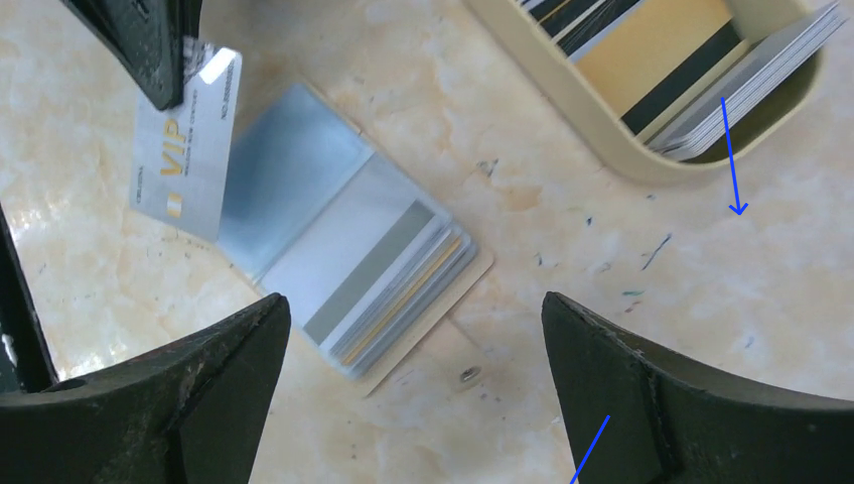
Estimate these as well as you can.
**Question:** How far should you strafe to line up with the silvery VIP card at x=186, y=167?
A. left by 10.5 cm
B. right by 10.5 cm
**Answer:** A

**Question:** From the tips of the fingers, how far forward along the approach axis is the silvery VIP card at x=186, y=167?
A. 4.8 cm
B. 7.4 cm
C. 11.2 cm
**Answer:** B

